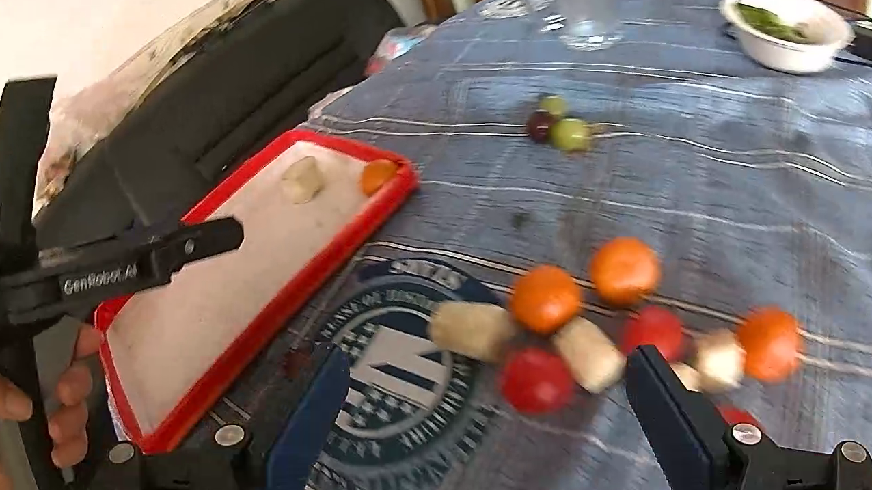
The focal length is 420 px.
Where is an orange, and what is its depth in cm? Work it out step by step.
Pixel: (543, 303)
Edges: (518, 321), (571, 277)
Size in pixels = sqrt((571 - 518)**2 + (321 - 277)**2) = 69 px
Actual size ~ 3.5 cm
Distance from the camera = focal length * actual size / size in pixels = 420 * 3.5 / 69 = 21.3 cm
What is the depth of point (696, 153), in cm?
28.6
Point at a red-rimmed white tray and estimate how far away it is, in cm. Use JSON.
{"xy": [179, 344], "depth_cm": 26.8}
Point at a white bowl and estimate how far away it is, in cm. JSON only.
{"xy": [775, 57], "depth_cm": 32.1}
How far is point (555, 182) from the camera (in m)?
0.31
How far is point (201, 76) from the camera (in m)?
0.89
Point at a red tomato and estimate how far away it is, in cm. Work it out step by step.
Pixel: (536, 380)
Edges: (499, 379), (573, 379)
Size in pixels = 573 - 499 = 74 px
Actual size ~ 3.4 cm
Distance from the camera = focal length * actual size / size in pixels = 420 * 3.4 / 74 = 19.3 cm
